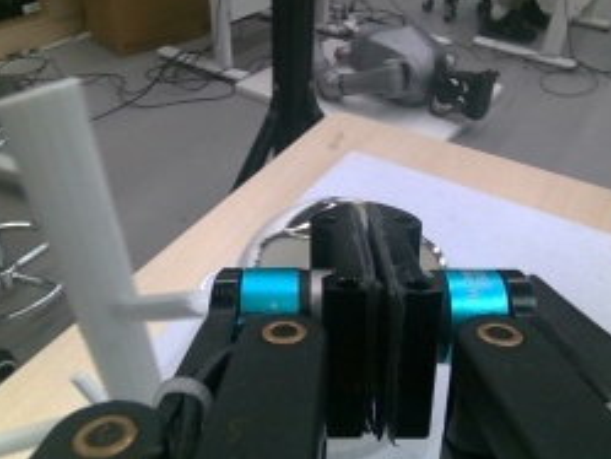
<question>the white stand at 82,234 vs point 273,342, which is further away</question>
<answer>the white stand at 82,234</answer>
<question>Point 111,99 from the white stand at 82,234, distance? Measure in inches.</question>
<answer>83 in</answer>
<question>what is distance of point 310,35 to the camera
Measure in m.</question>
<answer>1.31 m</answer>
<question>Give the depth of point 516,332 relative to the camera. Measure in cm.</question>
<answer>7 cm</answer>
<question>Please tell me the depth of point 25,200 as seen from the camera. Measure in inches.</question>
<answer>61 in</answer>
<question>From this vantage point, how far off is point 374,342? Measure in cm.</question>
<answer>9 cm</answer>
